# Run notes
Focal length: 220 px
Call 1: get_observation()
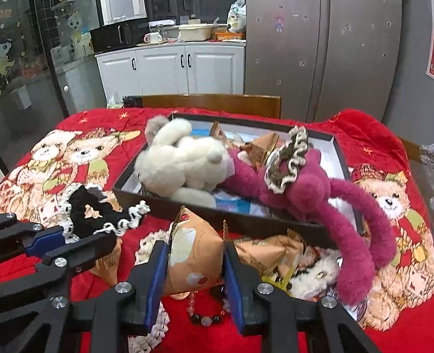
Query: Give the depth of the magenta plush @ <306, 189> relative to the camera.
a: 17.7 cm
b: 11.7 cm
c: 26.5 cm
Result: a: 17.7 cm
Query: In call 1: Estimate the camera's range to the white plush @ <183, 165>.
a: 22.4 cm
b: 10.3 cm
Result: a: 22.4 cm
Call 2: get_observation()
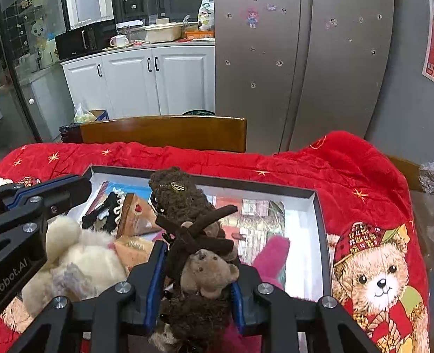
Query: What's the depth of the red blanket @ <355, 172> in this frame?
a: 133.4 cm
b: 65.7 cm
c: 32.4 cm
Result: c: 32.4 cm
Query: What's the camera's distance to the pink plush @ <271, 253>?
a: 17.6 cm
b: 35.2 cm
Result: a: 17.6 cm
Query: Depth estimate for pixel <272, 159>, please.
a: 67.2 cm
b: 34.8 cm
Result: b: 34.8 cm
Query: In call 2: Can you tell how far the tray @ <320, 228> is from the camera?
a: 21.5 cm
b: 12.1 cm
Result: a: 21.5 cm
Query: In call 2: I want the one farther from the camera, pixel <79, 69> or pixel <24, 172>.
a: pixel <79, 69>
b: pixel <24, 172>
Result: a: pixel <79, 69>
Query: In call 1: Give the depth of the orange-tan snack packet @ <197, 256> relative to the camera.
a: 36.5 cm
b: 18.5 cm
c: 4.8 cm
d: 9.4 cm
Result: d: 9.4 cm
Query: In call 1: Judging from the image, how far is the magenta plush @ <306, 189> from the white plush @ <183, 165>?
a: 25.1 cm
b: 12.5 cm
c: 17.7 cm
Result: b: 12.5 cm
